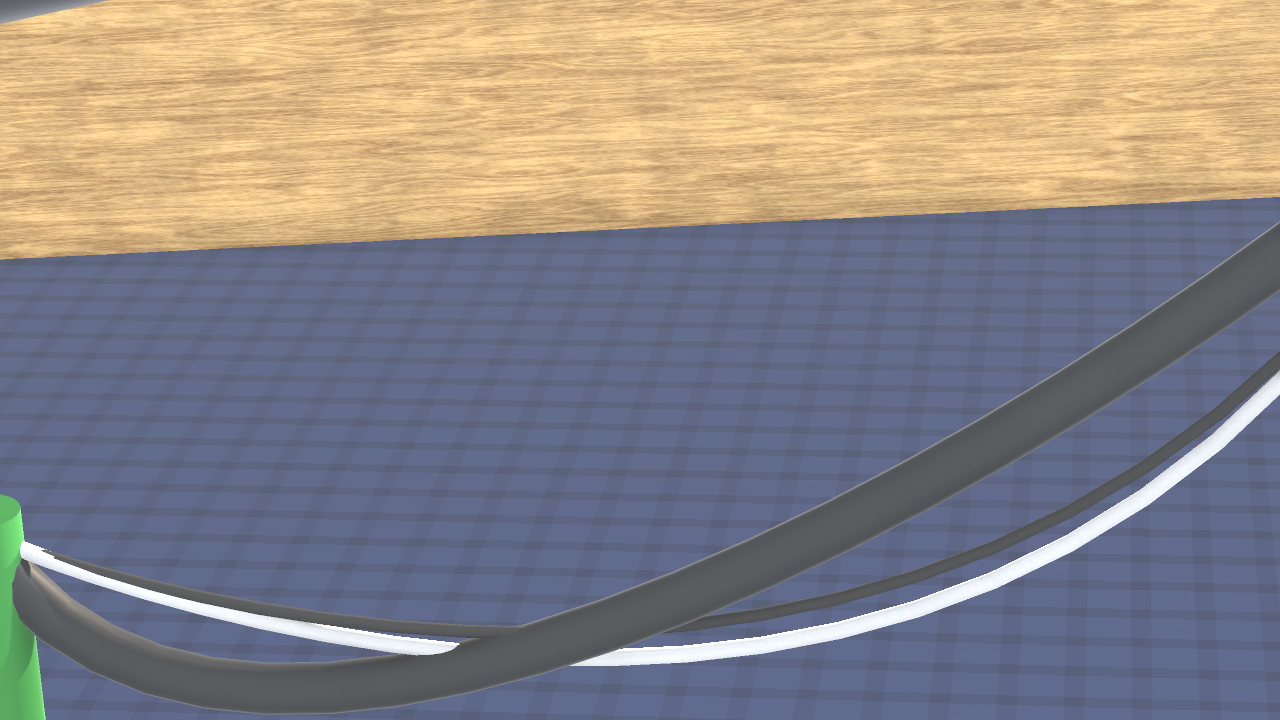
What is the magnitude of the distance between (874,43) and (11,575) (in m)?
3.090

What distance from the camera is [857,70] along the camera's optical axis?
12.593ft

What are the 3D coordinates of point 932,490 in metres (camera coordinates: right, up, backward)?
(0.066, -0.029, -0.760)

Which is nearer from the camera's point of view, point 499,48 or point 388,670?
point 388,670

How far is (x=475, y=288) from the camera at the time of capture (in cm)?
373.9

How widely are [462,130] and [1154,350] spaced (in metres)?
3.133

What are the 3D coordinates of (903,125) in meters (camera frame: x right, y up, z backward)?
(0.303, 0.270, -3.865)

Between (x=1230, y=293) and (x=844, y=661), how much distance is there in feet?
7.074

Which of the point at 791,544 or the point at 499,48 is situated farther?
the point at 499,48

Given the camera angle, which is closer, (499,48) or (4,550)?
(4,550)

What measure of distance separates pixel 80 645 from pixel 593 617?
123mm

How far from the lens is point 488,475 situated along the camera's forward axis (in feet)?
10.709

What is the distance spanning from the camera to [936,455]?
759 mm

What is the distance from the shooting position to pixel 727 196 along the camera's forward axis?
12.762 ft

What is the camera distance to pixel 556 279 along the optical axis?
12.320 ft

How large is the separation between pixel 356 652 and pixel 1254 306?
223.6cm

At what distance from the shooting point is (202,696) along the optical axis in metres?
0.799

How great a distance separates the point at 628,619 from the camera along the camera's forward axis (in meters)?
0.780

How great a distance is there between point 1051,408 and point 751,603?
224.3 cm

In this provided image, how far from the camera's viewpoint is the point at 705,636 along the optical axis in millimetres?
2927

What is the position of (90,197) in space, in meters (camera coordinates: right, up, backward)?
(-0.631, 0.187, -3.862)
